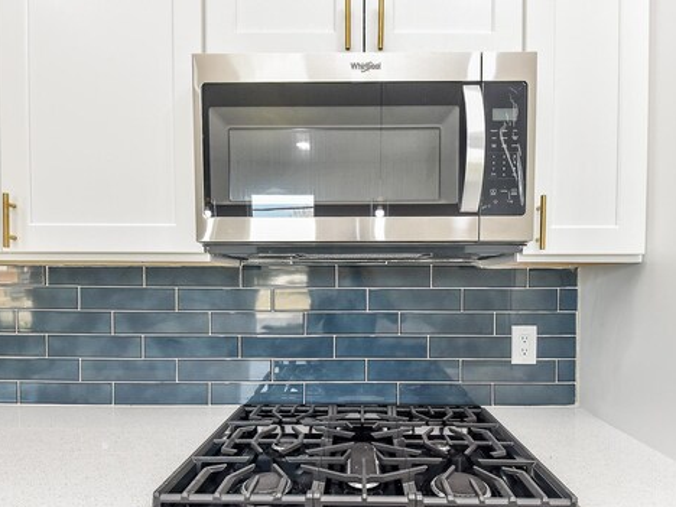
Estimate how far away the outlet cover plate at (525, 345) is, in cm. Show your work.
Opposite edges: (524, 324), (524, 365)
Physical size ≈ 12.1 cm
Size in the image = 365 - 324 = 41 px
Focal length ≈ 500 px
Depth = focal length × physical size / size in the image = 500 × 12.1 / 41 = 147.6 cm
